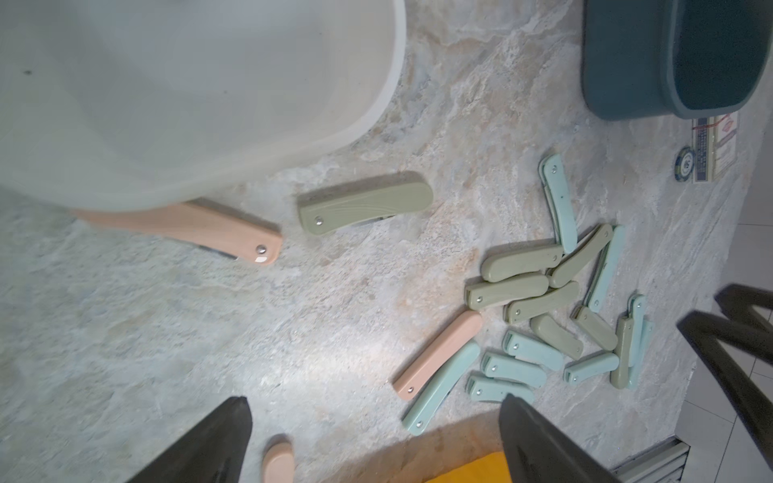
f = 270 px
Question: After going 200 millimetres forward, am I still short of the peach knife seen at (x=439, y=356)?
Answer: no

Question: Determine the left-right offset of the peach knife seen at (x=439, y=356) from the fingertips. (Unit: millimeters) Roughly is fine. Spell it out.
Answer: fifty-four millimetres to the right

